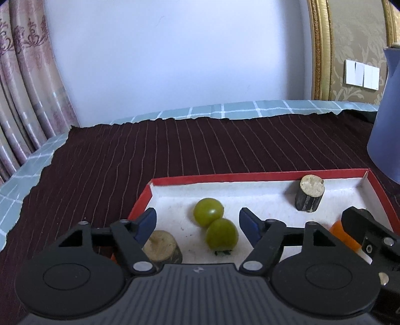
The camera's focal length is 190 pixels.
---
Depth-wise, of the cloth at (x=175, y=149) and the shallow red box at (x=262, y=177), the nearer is the shallow red box.
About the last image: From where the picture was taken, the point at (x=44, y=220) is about 25.1 cm away.
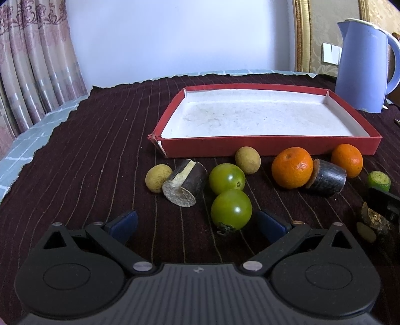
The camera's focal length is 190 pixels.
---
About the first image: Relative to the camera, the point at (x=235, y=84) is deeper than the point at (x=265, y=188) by 46.2 cm.
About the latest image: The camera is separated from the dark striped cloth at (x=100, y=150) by 27.3 cm.
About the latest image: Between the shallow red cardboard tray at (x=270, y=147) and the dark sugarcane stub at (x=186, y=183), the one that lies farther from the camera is the shallow red cardboard tray.
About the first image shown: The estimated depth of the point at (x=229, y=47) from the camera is 59.4 cm.
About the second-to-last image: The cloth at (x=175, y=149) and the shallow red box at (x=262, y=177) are 18.6 cm apart.
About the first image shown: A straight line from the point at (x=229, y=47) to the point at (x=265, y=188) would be 60.1 cm long.
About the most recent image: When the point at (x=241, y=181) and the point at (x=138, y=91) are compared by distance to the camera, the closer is the point at (x=241, y=181).
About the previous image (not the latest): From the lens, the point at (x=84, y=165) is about 37.0 cm away.
